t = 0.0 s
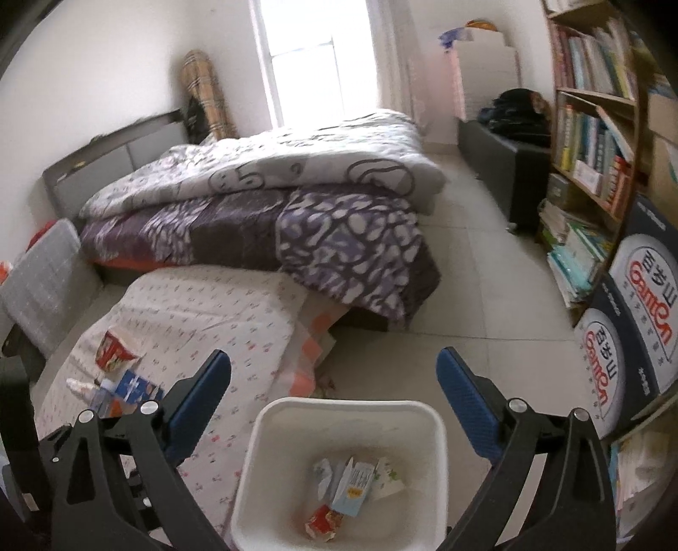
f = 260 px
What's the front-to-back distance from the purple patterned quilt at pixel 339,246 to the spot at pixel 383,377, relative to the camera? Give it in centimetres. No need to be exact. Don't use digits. Eleven centimetres
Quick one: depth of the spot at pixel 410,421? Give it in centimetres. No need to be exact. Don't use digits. Twenty-eight centimetres
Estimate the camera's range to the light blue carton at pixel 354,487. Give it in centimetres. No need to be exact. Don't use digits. Thirty-four centimetres
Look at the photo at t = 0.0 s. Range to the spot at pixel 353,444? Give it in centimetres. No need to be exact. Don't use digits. Thirty-six centimetres
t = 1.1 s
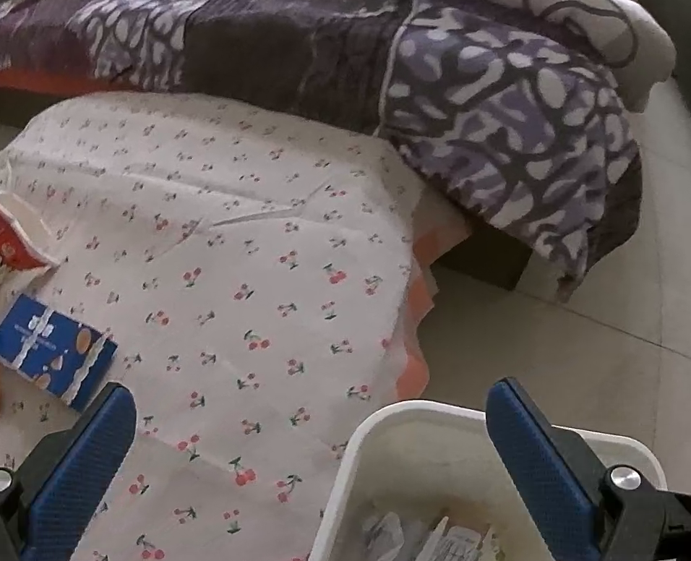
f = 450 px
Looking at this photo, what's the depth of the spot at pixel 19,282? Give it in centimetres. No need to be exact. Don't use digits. Thirty-two centimetres
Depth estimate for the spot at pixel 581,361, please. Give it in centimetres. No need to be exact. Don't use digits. Fifty-seven centimetres
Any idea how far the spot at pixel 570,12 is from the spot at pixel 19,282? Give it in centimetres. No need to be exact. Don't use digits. Sixty-three centimetres
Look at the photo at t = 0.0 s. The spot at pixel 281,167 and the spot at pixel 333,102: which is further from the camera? The spot at pixel 333,102
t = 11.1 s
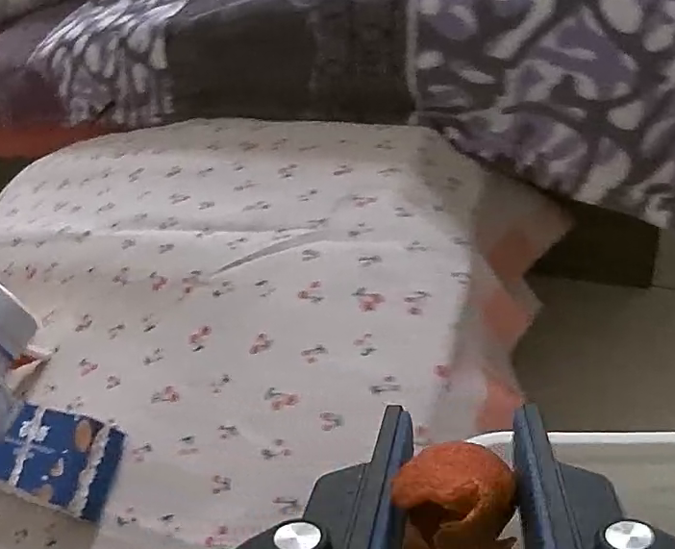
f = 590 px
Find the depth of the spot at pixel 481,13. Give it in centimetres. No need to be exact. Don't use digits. Forty-one centimetres
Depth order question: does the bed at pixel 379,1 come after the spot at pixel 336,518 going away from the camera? Yes
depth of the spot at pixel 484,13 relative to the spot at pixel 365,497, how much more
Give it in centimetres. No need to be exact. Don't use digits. Thirty-two centimetres
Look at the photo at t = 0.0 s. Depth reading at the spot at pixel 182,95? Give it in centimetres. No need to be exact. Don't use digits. One hundred seventy-nine centimetres
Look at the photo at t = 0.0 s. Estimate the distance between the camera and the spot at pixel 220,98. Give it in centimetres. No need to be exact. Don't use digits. Two hundred nine centimetres
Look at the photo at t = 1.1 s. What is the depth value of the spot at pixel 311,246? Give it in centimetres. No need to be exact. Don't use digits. Thirty-four centimetres
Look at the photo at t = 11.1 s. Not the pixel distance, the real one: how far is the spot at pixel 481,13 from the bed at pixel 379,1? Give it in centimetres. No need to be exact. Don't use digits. Nine centimetres
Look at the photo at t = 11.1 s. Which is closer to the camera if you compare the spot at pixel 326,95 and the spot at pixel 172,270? The spot at pixel 172,270
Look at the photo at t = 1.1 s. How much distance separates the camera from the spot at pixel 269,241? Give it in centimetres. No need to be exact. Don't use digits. Thirty-four centimetres
